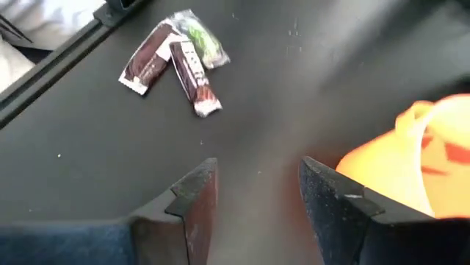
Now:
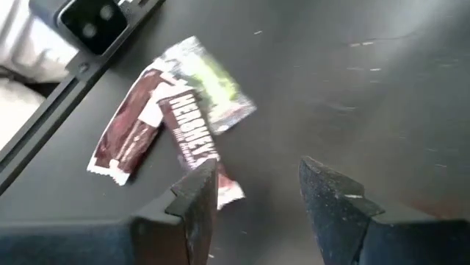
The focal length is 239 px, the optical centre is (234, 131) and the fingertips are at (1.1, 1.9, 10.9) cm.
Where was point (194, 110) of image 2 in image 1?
[193, 52]
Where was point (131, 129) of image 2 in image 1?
[150, 59]
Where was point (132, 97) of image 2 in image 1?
[152, 37]
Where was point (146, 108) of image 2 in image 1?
[161, 46]
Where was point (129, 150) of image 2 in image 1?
[147, 73]
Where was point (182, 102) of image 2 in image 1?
[186, 46]
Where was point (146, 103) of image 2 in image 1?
[161, 43]
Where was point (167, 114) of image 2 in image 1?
[176, 51]
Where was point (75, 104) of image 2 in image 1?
[102, 38]
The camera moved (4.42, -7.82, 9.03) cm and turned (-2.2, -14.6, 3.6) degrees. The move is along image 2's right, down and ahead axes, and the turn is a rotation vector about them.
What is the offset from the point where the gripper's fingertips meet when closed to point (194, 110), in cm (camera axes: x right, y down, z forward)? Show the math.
Same point in image 1: (193, 52)
Lens distortion: small
Corrected for the turn = (193, 52) rotated by (2.2, 14.6, -3.6) degrees = (249, 44)
Parallax in y = 44 - 110 = -66 px
Pixels from centre = 44 - 131 = -87 px
Depth = (focal length × move down - pixels from centre × move ahead) / parallax = (239 × (-7.82) - (-87) × 9.03) / (-66) = (-1868.98 - (-785.61)) / (-66) = -1083.37 / (-66) = 16.4 cm
Right of the camera = (x - centre x) × depth / focal length = (194 - 234) × 16.4 / 239 = -2.7 cm
Down from the camera = (y - centre y) × depth / focal length = (110 - 131) × 16.4 / 239 = -1.4 cm
Offset = (right, down, depth) - fingertips = (-2.7, -1.4, 16.4) - (1.1, 1.9, 10.9) = (-3.8, -3.3, 5.5) cm
Would the fingertips close on that exact spot? no
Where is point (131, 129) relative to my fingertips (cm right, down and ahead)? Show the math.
Same point in image 1: (150, 59)
Lens distortion: small
Corrected for the turn = (150, 59) rotated by (2.2, 14.6, -3.6) degrees = (209, 57)
Parallax in x = 209 - 131 = 78 px
Pixels from centre = 209 - 234 = -25 px
Depth = (focal length × move right - pixels from centre × move ahead) / parallax = (239 × 4.42 - (-25) × 9.03) / 78 = (1056.38 - (-225.75)) / 78 = 1282.13 / 78 = 16.4 cm
Right of the camera = (x - centre x) × depth / focal length = (131 - 234) × 16.4 / 239 = -7.1 cm
Down from the camera = (y - centre y) × depth / focal length = (129 - 131) × 16.4 / 239 = -0.1 cm
Offset = (right, down, depth) - fingertips = (-7.1, -0.1, 16.4) - (1.1, 1.9, 10.9) = (-8.2, -2.0, 5.5) cm
Would the fingertips close on that exact spot? no
